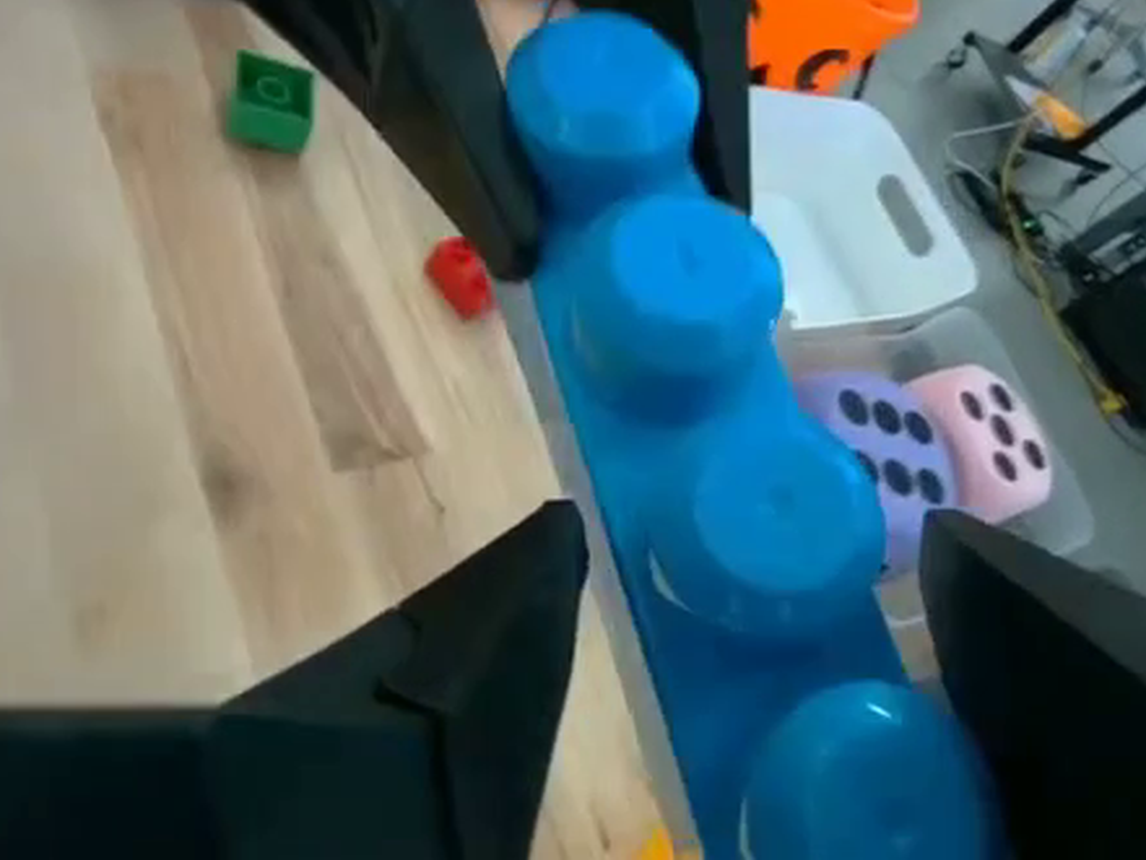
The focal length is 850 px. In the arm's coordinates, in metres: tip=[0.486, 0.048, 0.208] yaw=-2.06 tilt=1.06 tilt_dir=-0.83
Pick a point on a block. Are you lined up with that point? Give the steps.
Block: pixel (687, 370)
Where the gripper would land, going straight down: (756, 539)
Gap right in the image: about -0.016 m
Gap up in the image: about 0.014 m
Image right, in the arm's axes = (cos(yaw), sin(yaw)) = (cos(-2.06), sin(-2.06)) = (-0.470, -0.883)
Image up, in the arm's axes = (-sin(yaw), cos(yaw)) = (0.883, -0.470)
Move = gap right * image right + gap up * image up = -0.016 * (-0.470, -0.883) + 0.014 * (0.883, -0.470) = (0.020, 0.008) m
New position = tip + move = (0.486, 0.048) + (0.020, 0.008) = (0.506, 0.056) m
Distance to move = sqrt(0.020^2 + 0.008^2) = 0.022 m
Lined up (within 0.02 m)? 0.022 >= 0.02, so no
